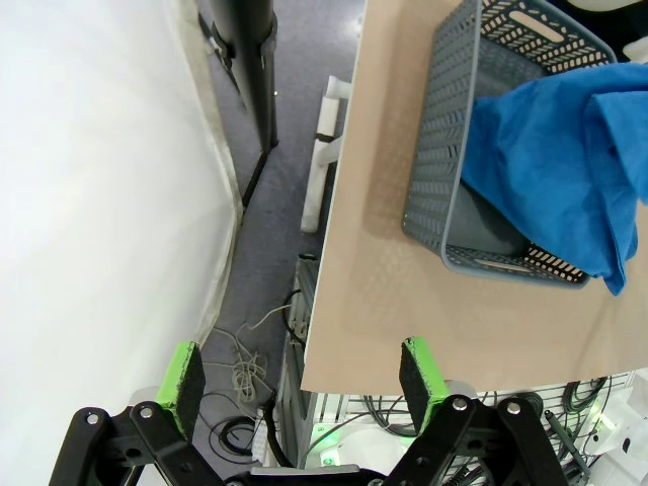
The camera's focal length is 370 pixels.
Camera-to-pixel column 278, row 106 range in inches? No need to be exact. Digits only. 48
What is the depth value of pixel column 318, row 53 in inches? No need to be exact. Digits only. 47
What's the distance to pixel column 244, row 239 from the camera position in inches? No need to be exact. Digits only. 51
In this picture, how far from the camera is pixel column 359, row 455 in inches? No need to be exact. Digits only. 24
What's the distance between pixel column 278, row 106 and pixel column 116, row 75 in inches? No need to be exact. Digits only. 31
What distance is pixel column 50, row 216 from the camera at in inches? No need to be exact. Digits only. 11
Looking at this photo, what's the depth of pixel column 116, row 75 in inches? No need to be exact. Digits only. 19
